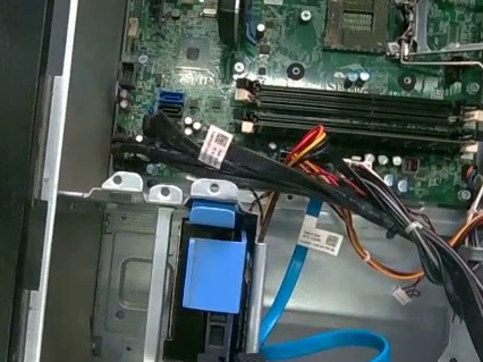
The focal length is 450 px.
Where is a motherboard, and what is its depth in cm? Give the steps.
Location: (265, 26)
Opposite edges: (125, 37), (475, 65)
Apparent size = √((475 - 125)² + (65 - 37)²) = 351 px
Real size ≈ 23.4 cm
Depth = focal length × real size / apparent size = 450 × 23.4 / 351 = 30.0 cm
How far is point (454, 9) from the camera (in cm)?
30.4
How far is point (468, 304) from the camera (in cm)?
21.1
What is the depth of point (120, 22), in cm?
30.4
